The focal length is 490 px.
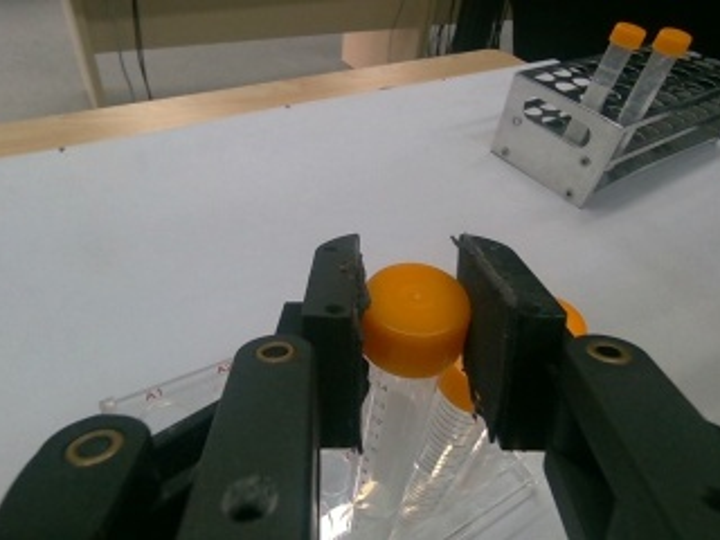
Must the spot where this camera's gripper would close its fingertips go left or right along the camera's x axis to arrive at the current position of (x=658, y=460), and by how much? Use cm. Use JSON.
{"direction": "right", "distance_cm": 2.3}

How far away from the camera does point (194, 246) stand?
1.042 feet

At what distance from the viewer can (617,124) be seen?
0.349 meters

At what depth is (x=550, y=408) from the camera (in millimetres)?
80

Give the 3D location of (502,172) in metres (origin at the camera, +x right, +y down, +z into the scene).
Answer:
(0.124, -0.085, 0.425)

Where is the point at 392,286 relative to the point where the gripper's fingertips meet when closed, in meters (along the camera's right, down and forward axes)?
(-0.003, 0.002, -0.010)

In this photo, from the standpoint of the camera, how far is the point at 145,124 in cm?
46.3

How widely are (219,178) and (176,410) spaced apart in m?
0.199

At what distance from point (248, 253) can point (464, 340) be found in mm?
240

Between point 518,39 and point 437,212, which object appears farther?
point 518,39

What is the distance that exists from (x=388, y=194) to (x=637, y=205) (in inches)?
8.32

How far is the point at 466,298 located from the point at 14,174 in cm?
38.1

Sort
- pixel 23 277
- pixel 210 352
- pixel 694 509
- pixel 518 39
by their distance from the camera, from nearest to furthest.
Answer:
1. pixel 694 509
2. pixel 210 352
3. pixel 23 277
4. pixel 518 39

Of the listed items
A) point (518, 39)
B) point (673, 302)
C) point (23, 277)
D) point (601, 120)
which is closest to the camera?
point (23, 277)

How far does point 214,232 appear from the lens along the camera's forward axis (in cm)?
32.9

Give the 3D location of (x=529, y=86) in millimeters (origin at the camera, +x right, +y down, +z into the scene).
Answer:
(137, -149, 394)

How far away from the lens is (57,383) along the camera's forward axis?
0.238 m

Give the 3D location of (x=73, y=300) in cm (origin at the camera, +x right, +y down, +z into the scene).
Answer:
(-16.3, 1.7, 27.6)

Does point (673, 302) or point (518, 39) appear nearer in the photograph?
point (673, 302)

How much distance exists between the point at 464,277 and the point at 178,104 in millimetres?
481

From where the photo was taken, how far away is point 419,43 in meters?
1.843

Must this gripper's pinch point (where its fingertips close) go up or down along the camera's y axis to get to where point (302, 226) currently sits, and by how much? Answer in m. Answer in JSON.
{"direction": "up", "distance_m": 0.033}

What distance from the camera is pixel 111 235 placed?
318mm

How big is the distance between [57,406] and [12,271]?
10.7 cm

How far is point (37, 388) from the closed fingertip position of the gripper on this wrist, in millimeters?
214

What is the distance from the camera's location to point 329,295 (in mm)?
84

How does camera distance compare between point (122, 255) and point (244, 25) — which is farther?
point (244, 25)
